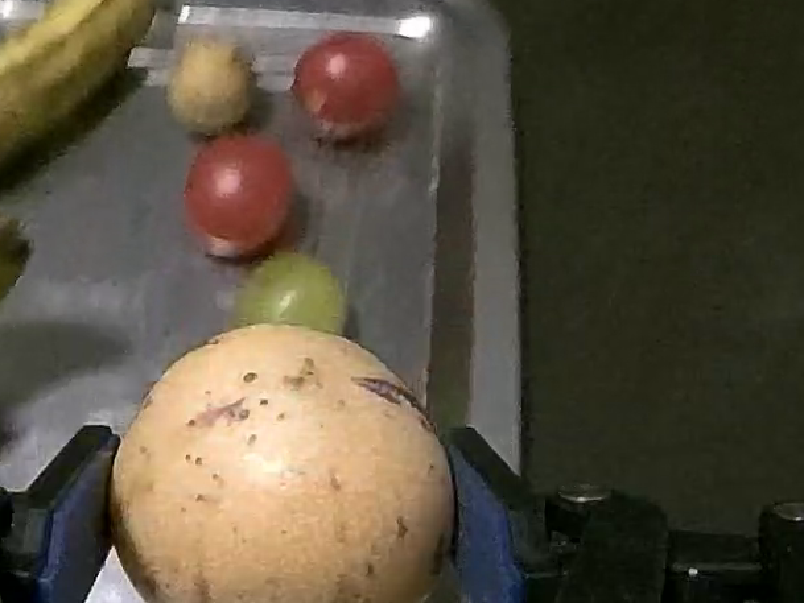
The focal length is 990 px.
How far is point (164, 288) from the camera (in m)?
0.269
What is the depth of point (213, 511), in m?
0.117
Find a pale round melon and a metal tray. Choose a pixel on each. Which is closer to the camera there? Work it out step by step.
Pale round melon: pixel (279, 474), depth ≈ 11.7 cm
Metal tray: pixel (411, 218), depth ≈ 28.2 cm
Depths: 11.7 < 28.2
Closer to the camera: pale round melon
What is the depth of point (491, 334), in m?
0.236
